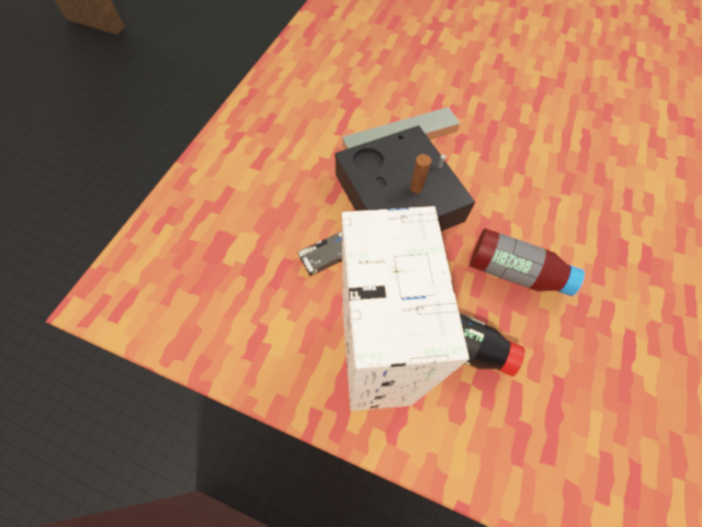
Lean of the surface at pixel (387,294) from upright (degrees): 90 deg
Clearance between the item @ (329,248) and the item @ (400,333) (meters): 0.056 meters
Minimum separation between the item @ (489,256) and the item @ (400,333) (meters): 0.090 meters
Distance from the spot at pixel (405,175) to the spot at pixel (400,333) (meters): 0.274 meters
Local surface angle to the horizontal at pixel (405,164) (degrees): 0 deg
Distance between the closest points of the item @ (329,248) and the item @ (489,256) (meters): 0.122 meters
